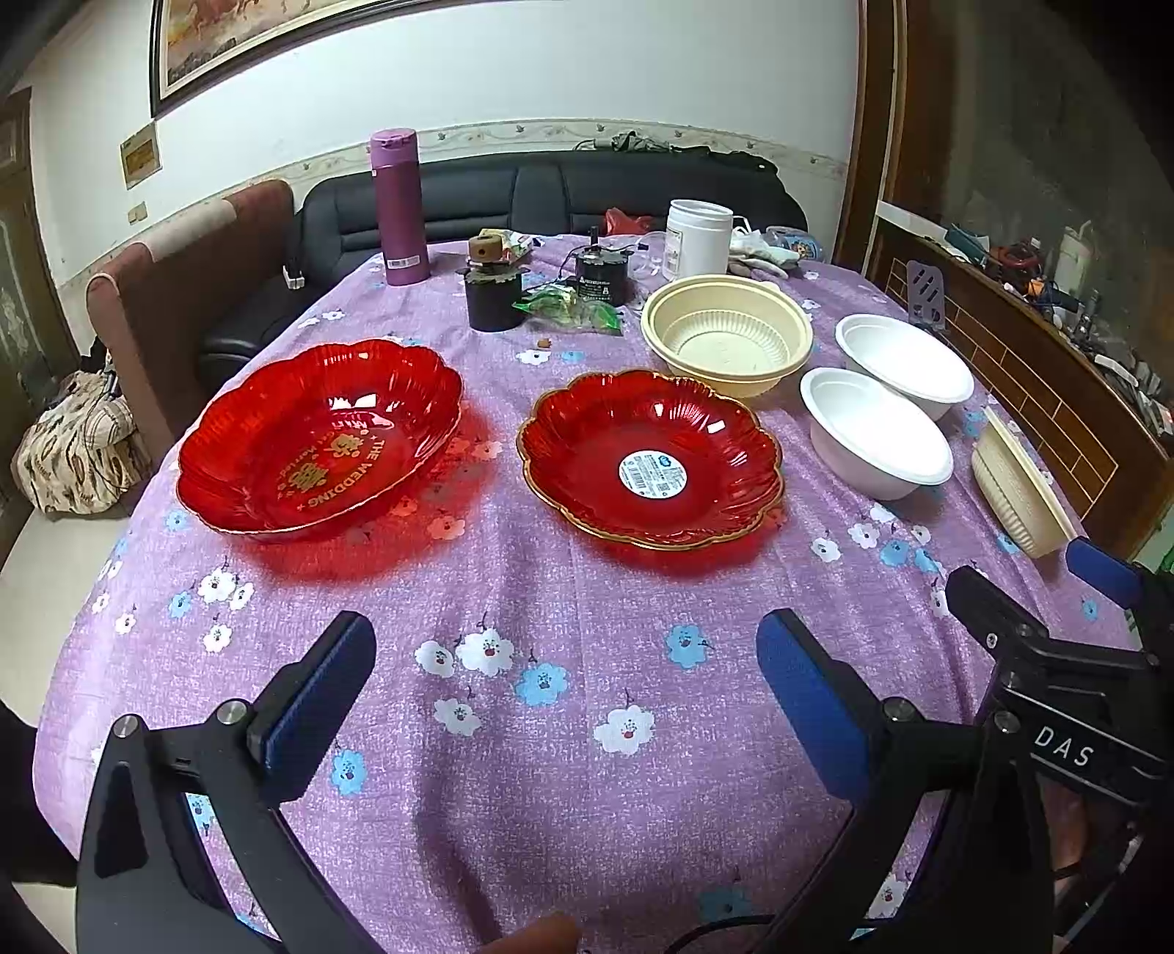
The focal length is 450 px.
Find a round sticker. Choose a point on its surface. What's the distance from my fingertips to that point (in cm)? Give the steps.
Where the fingertips would meet: pixel (564, 599), depth ~ 13.1 cm
Round sticker: pixel (649, 458), depth ~ 29.3 cm
Ahead = object depth - fingertip depth = 29.3 - 13.1 = 16.2 cm
Right of the fingertips ~ 5.6 cm
Down from the fingertips ~ -5.0 cm
Distance = sqrt(ahead**2 + right**2 + down**2) = sqrt(16.2**2 + 5.6**2 + (-5.0)**2) = 17.9 cm
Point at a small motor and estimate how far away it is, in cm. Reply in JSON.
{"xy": [602, 277], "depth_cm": 44.6}
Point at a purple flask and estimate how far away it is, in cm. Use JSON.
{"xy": [400, 209], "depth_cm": 47.8}
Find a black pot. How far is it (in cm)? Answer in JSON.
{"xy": [494, 296], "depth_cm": 40.4}
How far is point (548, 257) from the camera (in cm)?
57.1
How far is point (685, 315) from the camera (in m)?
0.39
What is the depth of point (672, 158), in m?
1.26
